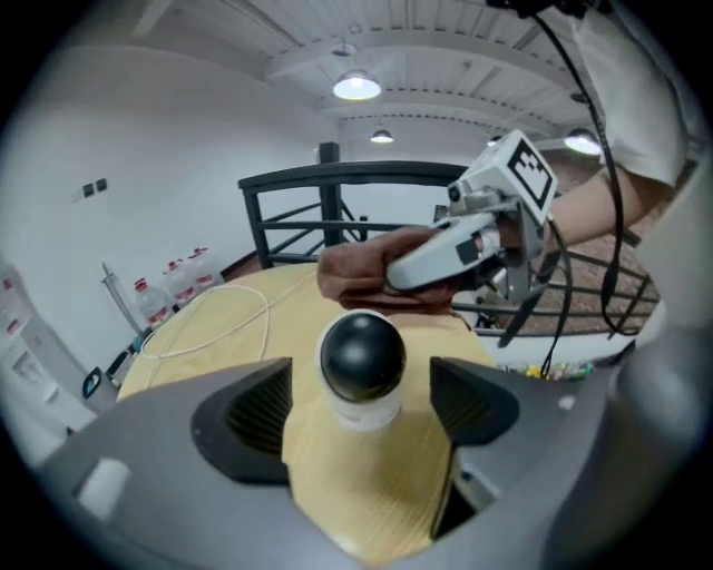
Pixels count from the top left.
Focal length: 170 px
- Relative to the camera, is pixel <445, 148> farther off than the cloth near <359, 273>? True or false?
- true
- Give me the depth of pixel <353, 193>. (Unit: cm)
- The depth is 387.1 cm.
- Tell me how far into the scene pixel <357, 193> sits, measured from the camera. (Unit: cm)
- Approximately 385.0 cm.
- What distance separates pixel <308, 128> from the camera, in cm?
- Pixel <308, 128> sits about 257.0 cm away.
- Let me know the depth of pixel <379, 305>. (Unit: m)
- Maybe 0.165 m.
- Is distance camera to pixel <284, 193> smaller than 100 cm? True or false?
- false
